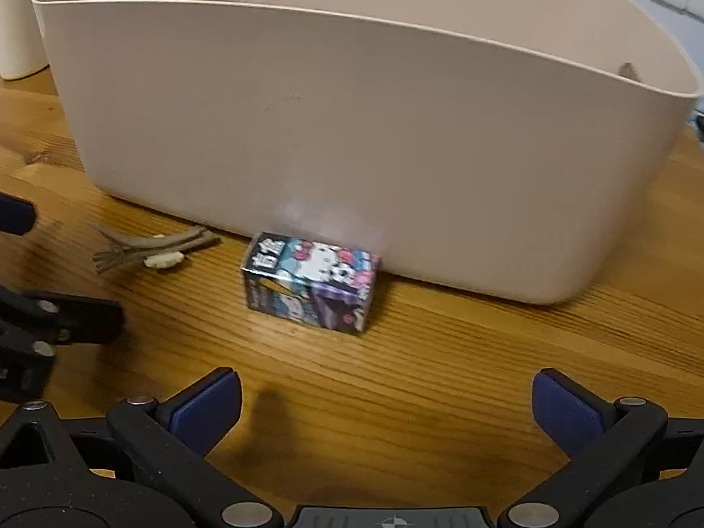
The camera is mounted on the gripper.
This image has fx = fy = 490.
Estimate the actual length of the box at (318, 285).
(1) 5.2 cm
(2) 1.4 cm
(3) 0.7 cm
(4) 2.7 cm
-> (1) 5.2 cm
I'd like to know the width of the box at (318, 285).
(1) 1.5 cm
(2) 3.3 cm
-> (2) 3.3 cm
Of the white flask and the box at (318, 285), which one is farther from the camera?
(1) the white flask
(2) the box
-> (1) the white flask
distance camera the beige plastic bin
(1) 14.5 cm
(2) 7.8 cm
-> (1) 14.5 cm
